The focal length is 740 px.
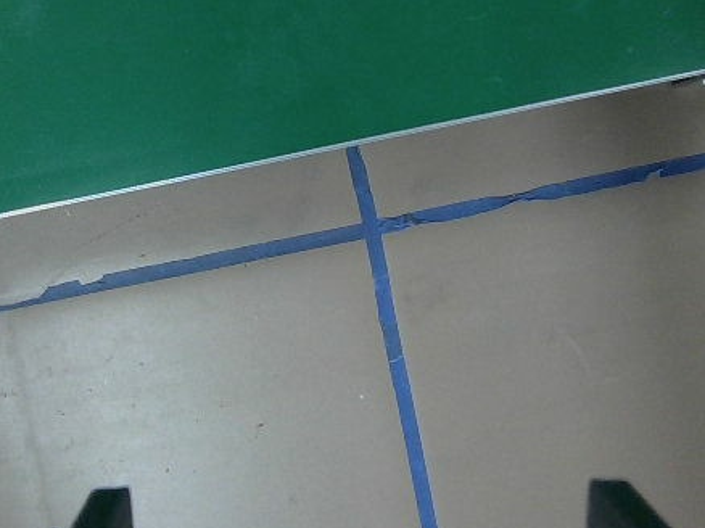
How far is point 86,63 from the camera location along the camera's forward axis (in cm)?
39.3

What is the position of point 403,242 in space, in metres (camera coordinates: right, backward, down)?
(0.032, -0.481, -0.014)

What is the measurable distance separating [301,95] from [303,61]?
0.018 m

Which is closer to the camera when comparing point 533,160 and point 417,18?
point 417,18

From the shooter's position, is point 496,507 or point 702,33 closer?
point 702,33

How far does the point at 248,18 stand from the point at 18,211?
16.4cm

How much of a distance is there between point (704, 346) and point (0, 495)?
0.467 m

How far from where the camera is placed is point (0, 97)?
0.393m

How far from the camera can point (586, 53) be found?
15.62 inches

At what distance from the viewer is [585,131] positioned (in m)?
0.478

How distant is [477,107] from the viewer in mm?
396

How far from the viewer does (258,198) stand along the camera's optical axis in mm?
476

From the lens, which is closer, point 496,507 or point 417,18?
point 417,18

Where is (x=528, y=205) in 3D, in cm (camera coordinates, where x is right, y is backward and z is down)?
(11.2, -48.1, -3.8)

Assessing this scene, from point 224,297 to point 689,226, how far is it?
0.299m

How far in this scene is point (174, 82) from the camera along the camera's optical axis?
1.293 feet

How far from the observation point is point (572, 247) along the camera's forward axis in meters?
0.484

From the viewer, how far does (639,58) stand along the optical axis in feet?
1.303

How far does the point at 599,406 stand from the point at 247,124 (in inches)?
11.34

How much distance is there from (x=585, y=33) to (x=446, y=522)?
31.2cm

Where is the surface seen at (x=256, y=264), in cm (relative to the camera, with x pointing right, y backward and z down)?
(-6.2, -47.9, 0.0)
